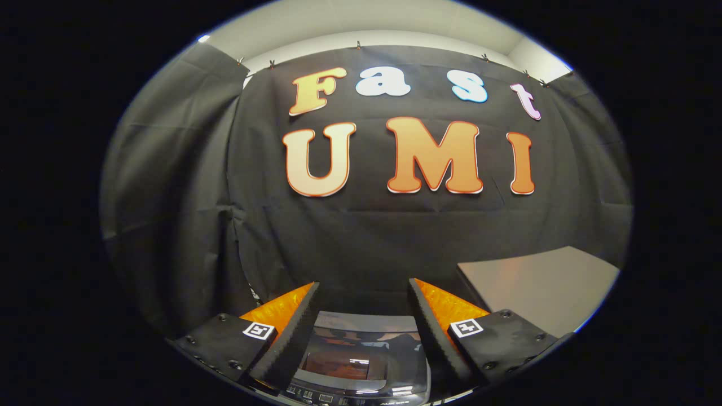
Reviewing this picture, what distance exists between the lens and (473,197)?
0.532 metres

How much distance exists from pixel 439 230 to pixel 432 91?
1.941 feet

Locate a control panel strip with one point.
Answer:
(338, 400)

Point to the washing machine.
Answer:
[361,361]

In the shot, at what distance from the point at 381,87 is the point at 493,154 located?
1.636 feet

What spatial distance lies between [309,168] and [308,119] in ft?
0.743

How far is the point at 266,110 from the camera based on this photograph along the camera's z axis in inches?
23.93

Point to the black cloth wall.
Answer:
(361, 237)

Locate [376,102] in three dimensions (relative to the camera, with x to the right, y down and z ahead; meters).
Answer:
(0.037, -0.443, 0.554)

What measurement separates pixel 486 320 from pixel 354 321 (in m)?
0.413

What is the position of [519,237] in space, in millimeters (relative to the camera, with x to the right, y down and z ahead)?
(584, 117, 519)

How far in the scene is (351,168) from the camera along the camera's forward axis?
57.5 cm

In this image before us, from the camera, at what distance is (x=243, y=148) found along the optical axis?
60.1 cm

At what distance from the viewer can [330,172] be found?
587 mm

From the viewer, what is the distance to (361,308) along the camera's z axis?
2.079ft

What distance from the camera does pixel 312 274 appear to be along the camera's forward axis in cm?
64.6

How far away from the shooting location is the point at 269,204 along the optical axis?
2.109ft
